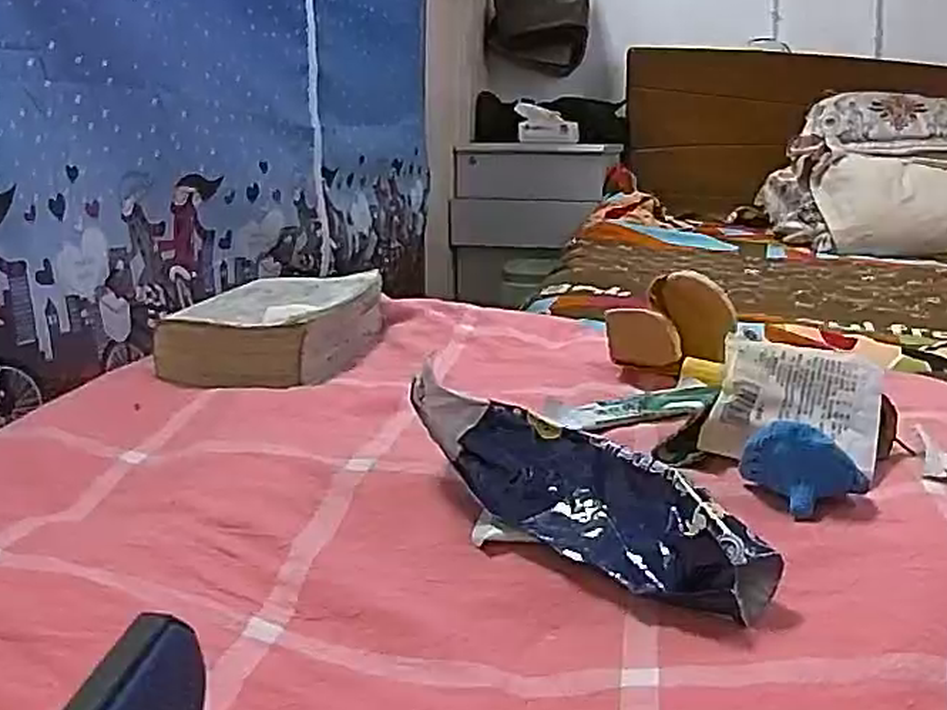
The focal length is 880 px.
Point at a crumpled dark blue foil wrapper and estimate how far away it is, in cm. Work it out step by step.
Location: (605, 505)
Edges: (561, 559), (614, 444)
Span in pixels = √((614 - 561)² + (559 - 444)²) = 127 px
True span ≈ 3.9 cm
Depth = focal length × true span / span in pixels = 880 × 3.9 / 127 = 27.0 cm
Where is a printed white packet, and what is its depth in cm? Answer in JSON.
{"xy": [798, 391], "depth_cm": 33.1}
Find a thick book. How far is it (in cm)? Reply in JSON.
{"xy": [271, 335], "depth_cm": 41.8}
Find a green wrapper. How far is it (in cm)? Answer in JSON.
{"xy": [634, 409], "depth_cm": 37.9}
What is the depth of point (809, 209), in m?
2.135
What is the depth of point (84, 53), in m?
0.788
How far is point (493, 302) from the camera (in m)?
2.370
